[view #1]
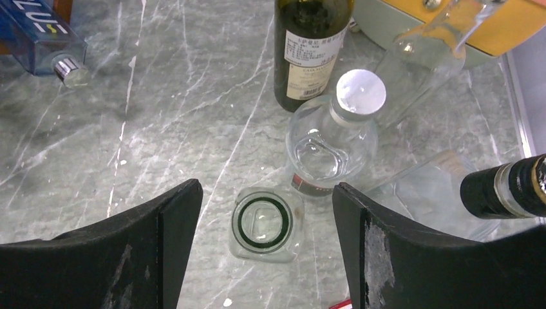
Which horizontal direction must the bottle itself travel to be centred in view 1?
right
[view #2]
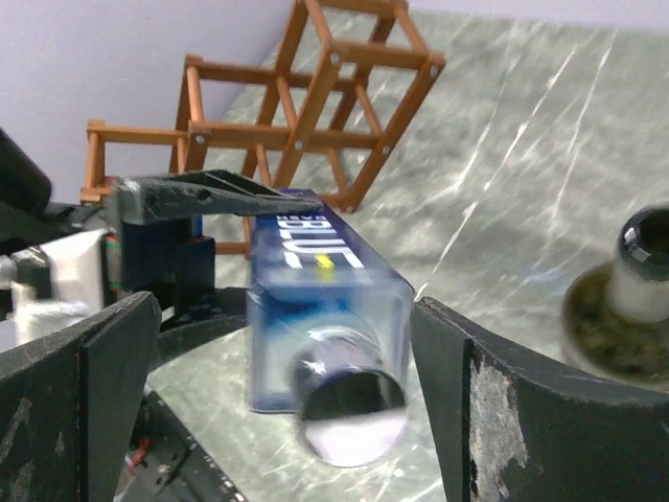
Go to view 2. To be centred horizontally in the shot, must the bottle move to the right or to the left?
left
